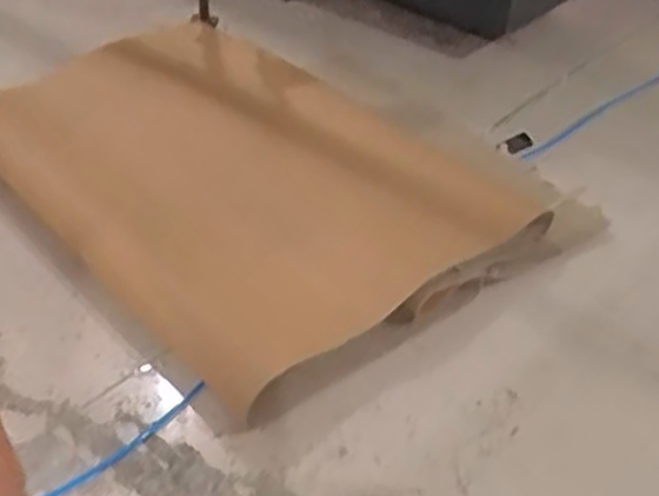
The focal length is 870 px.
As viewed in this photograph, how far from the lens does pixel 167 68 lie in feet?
6.76

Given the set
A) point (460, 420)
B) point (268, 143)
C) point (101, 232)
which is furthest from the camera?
point (268, 143)

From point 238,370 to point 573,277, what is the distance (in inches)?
27.36

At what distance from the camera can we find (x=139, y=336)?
1538 mm

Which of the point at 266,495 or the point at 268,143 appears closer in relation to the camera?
the point at 266,495

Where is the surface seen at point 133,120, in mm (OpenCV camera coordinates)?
(-434, -281, 1924)

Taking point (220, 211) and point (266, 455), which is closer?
point (266, 455)

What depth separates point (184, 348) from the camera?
5.038 ft

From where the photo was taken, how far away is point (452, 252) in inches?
69.68

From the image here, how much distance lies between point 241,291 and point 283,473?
39.2 centimetres

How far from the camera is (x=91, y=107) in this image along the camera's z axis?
1.94 meters

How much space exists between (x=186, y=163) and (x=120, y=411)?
0.61 metres

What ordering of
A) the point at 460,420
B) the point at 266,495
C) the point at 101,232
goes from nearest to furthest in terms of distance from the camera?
the point at 266,495
the point at 460,420
the point at 101,232

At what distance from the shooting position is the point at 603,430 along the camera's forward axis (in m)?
1.49

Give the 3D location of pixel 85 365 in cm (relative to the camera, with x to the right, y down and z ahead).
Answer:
(-41.4, 20.0, 147.1)

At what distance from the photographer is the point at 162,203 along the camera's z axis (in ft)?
5.74

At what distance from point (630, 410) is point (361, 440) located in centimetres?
47.7

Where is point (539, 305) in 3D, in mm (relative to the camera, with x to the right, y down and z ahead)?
(399, 110, 1662)

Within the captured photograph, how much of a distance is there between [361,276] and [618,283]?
0.50 m

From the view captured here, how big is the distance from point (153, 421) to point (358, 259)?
542 millimetres

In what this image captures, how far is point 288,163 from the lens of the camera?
1857mm

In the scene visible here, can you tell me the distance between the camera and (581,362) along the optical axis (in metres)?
1.59

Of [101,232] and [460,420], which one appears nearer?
[460,420]
